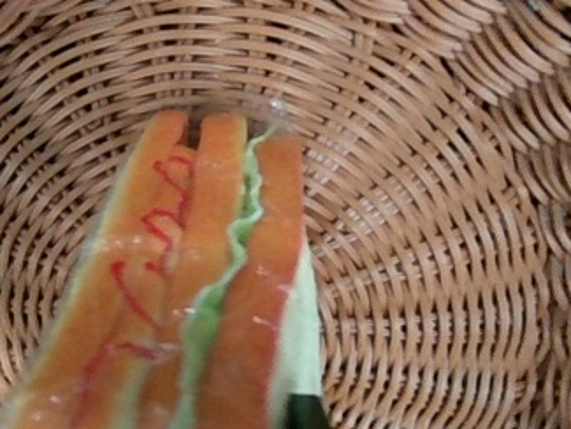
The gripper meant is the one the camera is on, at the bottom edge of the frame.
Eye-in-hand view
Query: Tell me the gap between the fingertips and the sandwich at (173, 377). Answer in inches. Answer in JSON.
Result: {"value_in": 1.3}
